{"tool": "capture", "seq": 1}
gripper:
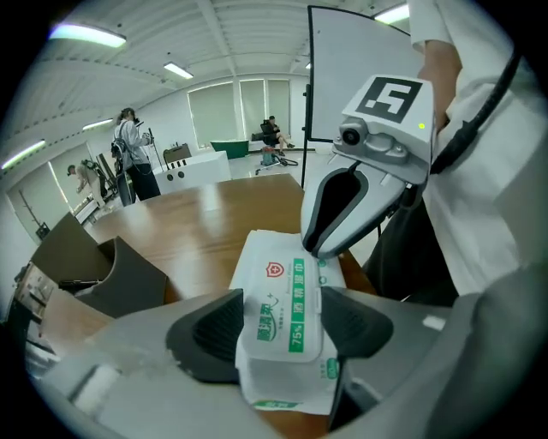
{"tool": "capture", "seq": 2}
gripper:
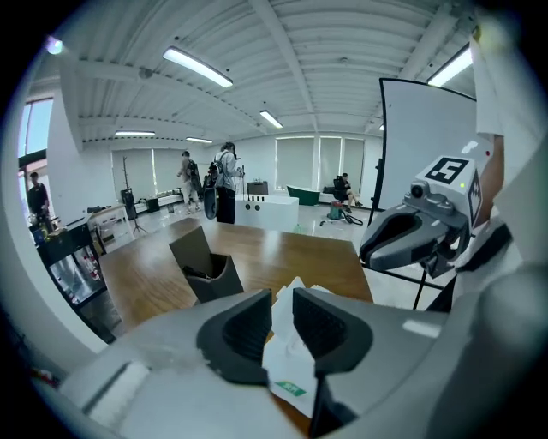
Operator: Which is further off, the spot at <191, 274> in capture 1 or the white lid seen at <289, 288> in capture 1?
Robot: spot at <191, 274> in capture 1
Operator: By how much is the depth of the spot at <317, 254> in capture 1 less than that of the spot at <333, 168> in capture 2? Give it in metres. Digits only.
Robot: 3.99
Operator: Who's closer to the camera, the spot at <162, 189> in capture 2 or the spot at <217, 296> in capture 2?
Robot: spot at <217, 296> in capture 2
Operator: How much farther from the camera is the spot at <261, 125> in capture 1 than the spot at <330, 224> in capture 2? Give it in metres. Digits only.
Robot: 0.49
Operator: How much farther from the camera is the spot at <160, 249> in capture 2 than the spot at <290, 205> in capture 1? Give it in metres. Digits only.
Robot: 0.10
